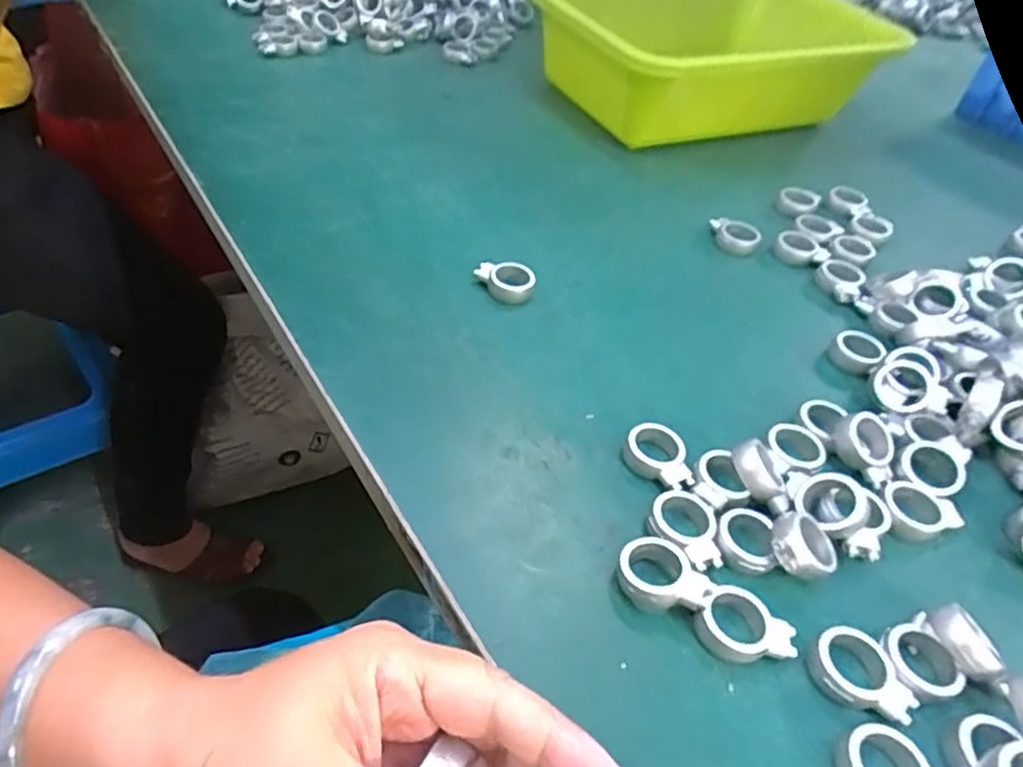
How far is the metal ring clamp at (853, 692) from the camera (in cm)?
23.4
